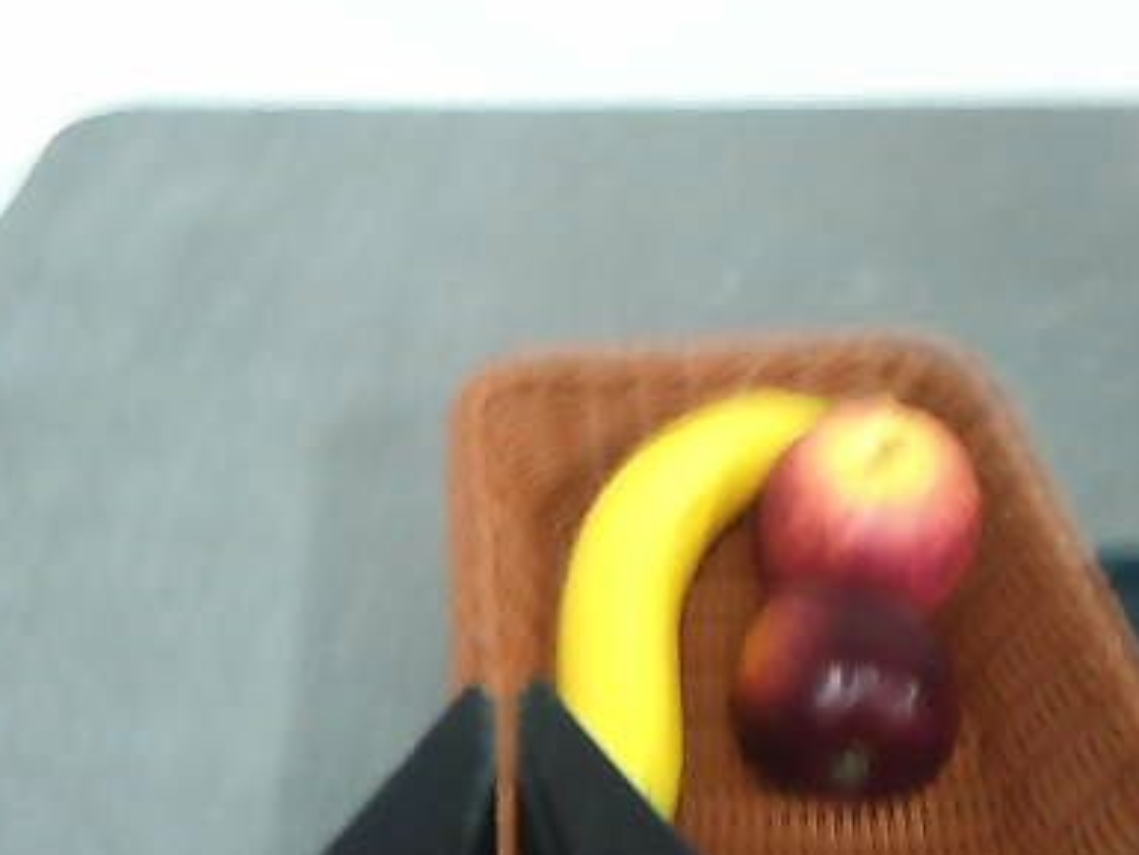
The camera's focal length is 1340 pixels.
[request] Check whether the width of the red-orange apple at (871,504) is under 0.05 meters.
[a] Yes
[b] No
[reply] b
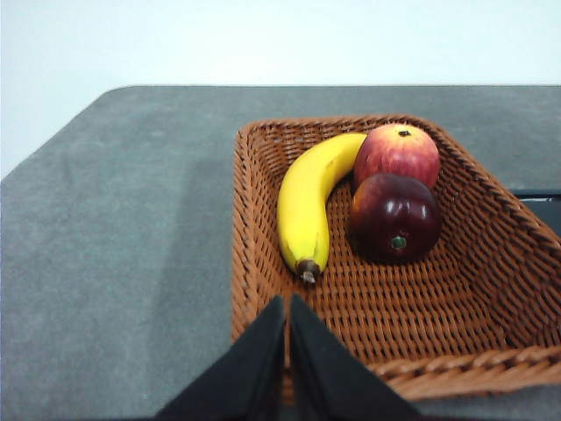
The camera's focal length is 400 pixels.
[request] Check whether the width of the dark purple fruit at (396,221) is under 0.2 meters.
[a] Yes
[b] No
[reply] a
